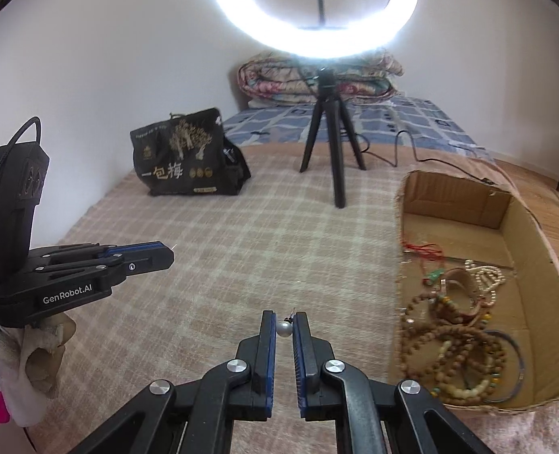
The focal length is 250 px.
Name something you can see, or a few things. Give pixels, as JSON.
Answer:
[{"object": "cardboard box", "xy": [536, 231]}]

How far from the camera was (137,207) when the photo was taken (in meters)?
0.446

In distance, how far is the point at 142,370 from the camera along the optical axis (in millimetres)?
181

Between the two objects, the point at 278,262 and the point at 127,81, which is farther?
the point at 127,81

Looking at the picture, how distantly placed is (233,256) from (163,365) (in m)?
0.149

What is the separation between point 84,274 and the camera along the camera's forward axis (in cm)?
10.4

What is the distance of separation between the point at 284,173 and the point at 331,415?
0.417 meters

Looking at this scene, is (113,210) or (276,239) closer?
(276,239)

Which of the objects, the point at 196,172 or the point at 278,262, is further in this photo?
the point at 196,172

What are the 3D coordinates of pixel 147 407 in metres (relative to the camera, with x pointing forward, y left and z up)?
(0.045, 0.035, -0.046)

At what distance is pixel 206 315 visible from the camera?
8.89 inches

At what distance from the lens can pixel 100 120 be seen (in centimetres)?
50.0

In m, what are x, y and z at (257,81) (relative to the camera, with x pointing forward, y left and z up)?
(1.024, 0.103, 0.692)

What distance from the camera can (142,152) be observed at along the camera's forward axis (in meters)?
0.429

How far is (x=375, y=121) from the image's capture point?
2.436ft

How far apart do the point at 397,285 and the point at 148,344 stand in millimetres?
233

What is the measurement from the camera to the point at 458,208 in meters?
0.262

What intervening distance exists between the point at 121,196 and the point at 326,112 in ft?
1.611
